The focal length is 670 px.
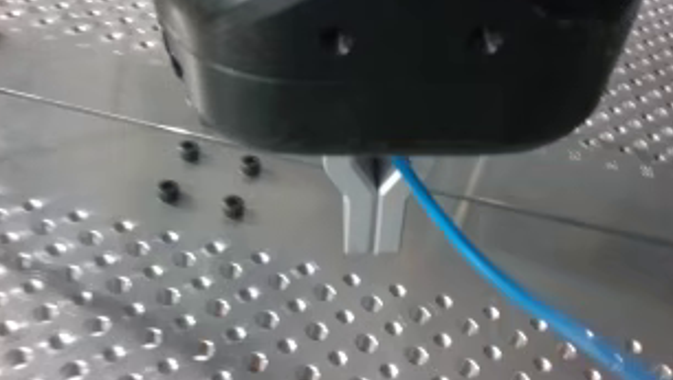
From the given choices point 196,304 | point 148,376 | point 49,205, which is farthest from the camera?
point 49,205

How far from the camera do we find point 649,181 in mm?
369

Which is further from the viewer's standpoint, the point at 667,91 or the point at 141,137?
the point at 667,91

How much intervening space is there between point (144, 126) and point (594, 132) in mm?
254

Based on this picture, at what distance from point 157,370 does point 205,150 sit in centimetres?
12.3

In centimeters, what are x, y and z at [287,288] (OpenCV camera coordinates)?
(-2.0, 4.1, 27.3)

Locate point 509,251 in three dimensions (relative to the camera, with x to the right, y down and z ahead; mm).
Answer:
(80, 28, 311)

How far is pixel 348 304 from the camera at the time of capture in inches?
10.75

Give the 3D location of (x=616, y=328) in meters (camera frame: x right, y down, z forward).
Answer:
(0.119, 0.059, 0.288)

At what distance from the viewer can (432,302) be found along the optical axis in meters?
0.28

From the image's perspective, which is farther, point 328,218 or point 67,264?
point 328,218

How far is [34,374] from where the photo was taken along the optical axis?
0.23 meters

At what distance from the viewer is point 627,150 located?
15.26 inches

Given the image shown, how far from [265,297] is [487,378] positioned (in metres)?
0.09

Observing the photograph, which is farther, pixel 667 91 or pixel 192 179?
pixel 667 91

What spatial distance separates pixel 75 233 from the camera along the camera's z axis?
27.6cm

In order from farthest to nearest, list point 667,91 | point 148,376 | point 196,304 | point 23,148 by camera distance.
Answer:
point 667,91
point 23,148
point 196,304
point 148,376

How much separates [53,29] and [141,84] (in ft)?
0.24

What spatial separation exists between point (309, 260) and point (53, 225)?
0.11 metres

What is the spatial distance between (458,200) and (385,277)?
0.07 m

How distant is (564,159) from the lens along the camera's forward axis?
1.219 feet

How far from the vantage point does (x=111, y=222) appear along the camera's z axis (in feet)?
0.93

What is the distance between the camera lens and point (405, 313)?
10.82 inches
